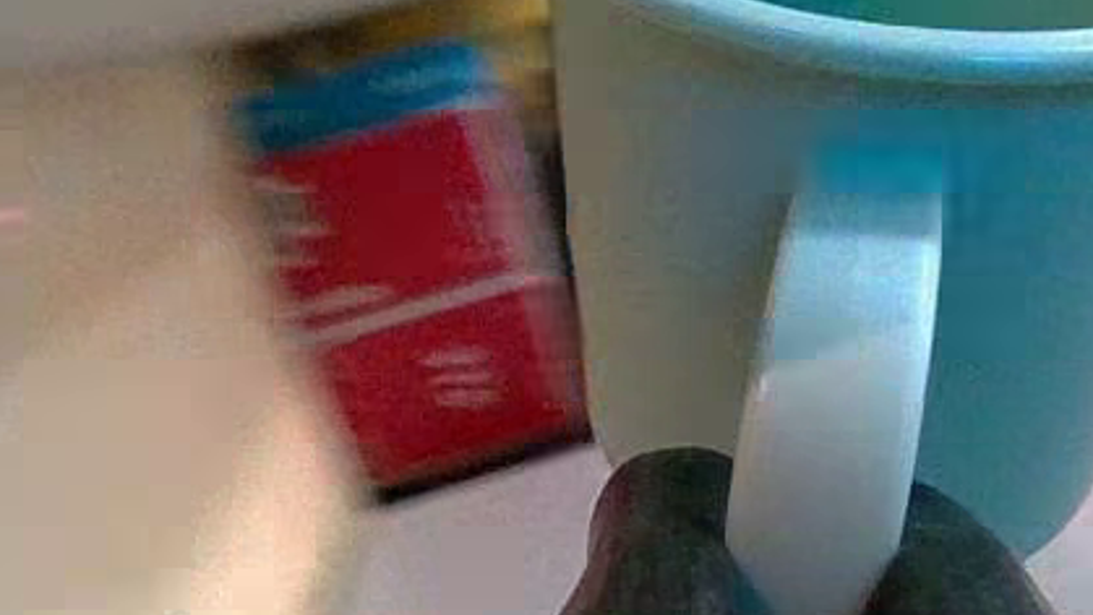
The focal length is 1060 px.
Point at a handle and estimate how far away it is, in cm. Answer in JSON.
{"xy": [838, 376], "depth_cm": 7.6}
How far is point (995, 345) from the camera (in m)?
0.102
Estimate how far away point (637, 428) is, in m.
0.128
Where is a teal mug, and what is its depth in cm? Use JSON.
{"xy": [919, 50], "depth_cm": 7.8}
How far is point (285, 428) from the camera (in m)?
0.582
